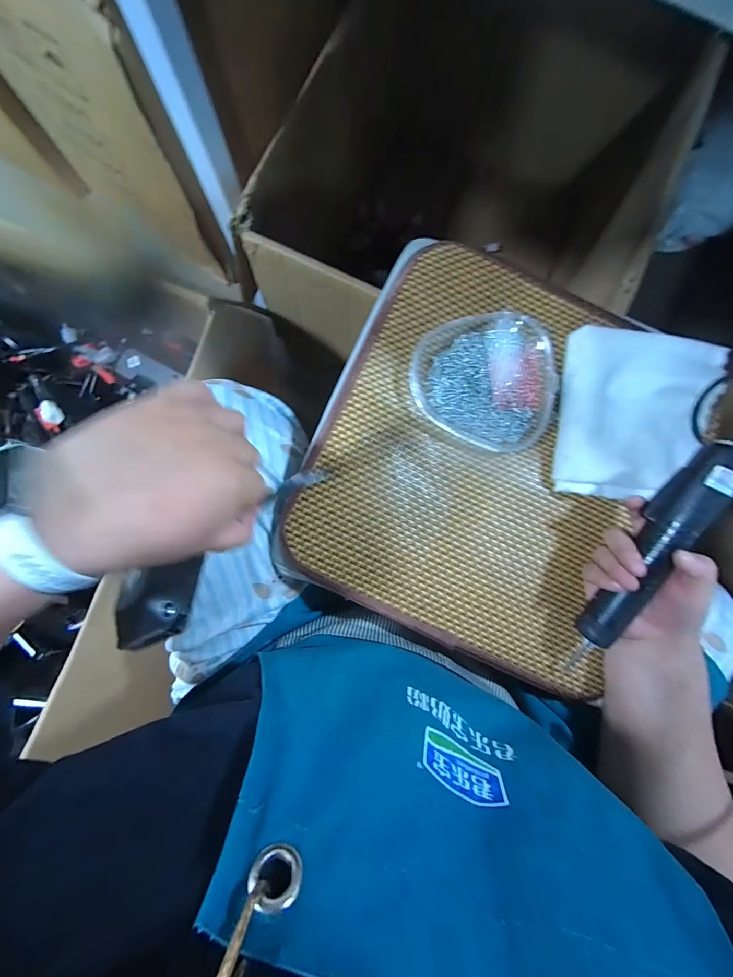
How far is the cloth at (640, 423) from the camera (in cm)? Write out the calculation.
Edges: (561, 375), (722, 375)
Physical size ≈ 15.9 cm
Size in pixels = 722 - 561 = 161 px
Focal length ≈ 370 px
Distance = focal length · physical size / size in pixels = 370 · 15.9 / 161 = 36.5 cm
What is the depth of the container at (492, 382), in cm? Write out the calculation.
Edges: (408, 380), (558, 380)
Physical size ≈ 15.6 cm
Size in pixels = 558 - 408 = 150 px
Distance = focal length · physical size / size in pixels = 370 · 15.6 / 150 = 38.5 cm
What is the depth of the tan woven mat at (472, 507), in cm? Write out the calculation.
Edges: (575, 296), (424, 638)
Physical size ≈ 38.3 cm
Size in pixels = √((575 - 424)² + (638 - 296)²) = 374 px
Distance = focal length · physical size / size in pixels = 370 · 38.3 / 374 = 37.9 cm
